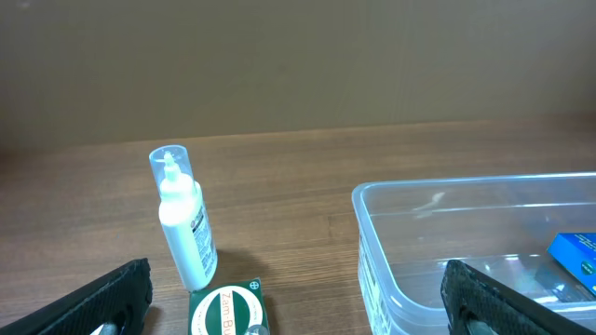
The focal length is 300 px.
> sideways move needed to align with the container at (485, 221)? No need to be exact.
19 centimeters to the right
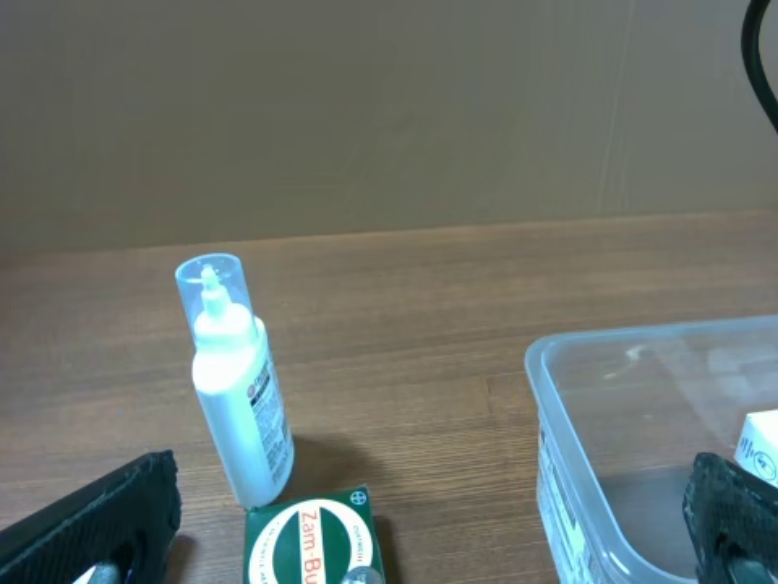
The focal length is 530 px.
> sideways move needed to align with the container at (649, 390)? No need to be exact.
12 centimeters to the right
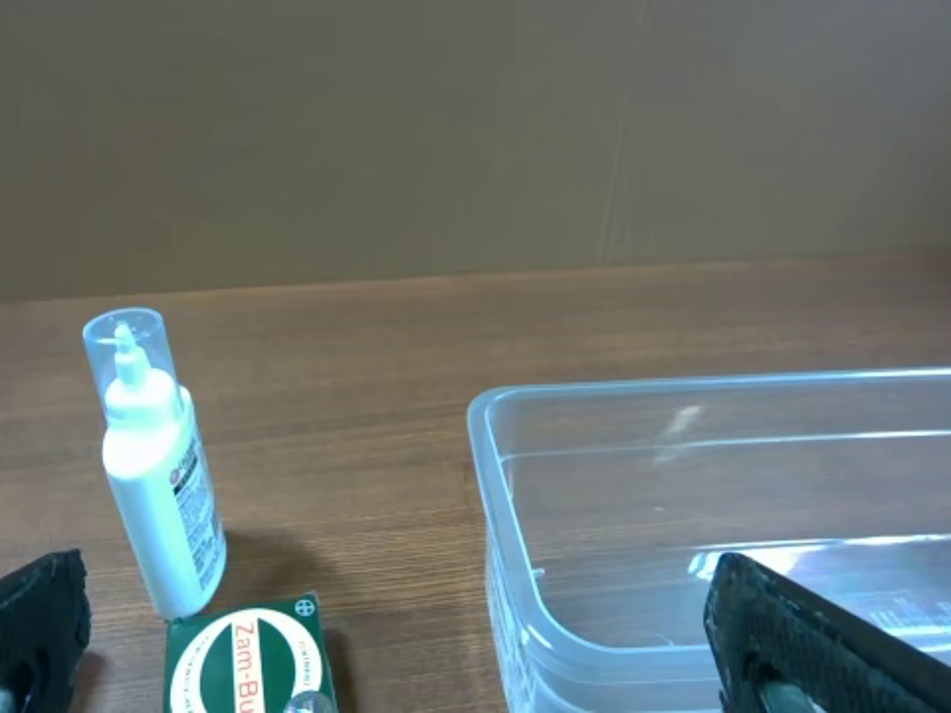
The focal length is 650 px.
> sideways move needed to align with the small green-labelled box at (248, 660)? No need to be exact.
6 centimeters to the left
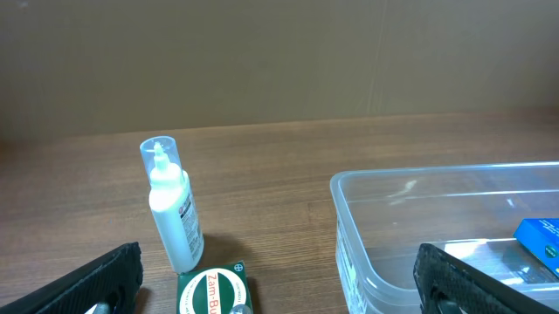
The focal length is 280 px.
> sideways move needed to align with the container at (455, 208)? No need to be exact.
19 centimeters to the right
